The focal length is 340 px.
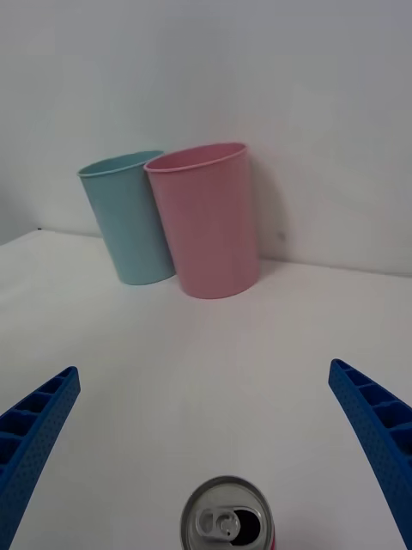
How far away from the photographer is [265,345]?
45.0 cm

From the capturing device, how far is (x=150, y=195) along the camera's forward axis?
586 mm

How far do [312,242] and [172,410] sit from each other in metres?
0.372

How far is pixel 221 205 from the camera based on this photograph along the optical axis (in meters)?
0.491

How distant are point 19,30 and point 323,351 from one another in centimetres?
89.0

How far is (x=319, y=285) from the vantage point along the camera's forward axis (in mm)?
544

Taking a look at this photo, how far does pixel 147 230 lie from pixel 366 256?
374 mm

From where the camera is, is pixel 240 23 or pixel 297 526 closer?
pixel 297 526

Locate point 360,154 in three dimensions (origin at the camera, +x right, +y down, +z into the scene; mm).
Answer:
(226, -176, 477)

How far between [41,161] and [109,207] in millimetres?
499

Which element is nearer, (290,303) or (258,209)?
(290,303)

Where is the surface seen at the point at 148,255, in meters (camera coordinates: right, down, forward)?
(-0.099, -0.041, 0.629)

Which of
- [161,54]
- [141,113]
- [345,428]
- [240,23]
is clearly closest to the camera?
[345,428]

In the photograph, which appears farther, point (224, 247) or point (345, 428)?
point (224, 247)

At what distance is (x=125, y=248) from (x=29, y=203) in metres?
0.666

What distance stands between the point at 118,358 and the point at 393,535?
36.0 centimetres

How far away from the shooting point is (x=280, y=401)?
0.368 m

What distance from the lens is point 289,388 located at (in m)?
0.381

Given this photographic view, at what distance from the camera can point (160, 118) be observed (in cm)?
63.6

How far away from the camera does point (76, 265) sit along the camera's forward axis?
31.87 inches

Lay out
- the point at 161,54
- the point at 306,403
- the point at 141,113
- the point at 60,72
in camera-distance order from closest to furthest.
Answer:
the point at 306,403 → the point at 161,54 → the point at 141,113 → the point at 60,72

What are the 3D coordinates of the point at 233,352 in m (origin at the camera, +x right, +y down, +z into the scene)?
(0.042, 0.100, 0.450)

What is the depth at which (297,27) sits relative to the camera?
44.1cm
